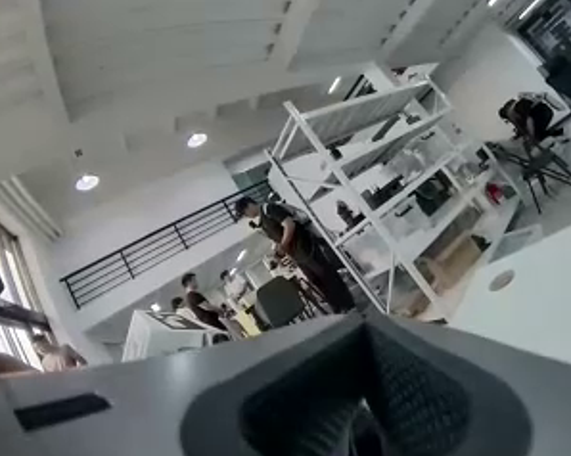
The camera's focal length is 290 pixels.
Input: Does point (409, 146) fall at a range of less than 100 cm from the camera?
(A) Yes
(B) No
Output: (B)
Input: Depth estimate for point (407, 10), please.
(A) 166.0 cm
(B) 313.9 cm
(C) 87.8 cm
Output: (B)
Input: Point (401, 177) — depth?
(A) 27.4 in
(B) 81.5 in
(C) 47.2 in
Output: (B)
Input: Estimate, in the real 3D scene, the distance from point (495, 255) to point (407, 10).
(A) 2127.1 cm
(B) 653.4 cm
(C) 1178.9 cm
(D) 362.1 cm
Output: (D)
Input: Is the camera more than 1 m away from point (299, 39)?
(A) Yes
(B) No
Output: (A)
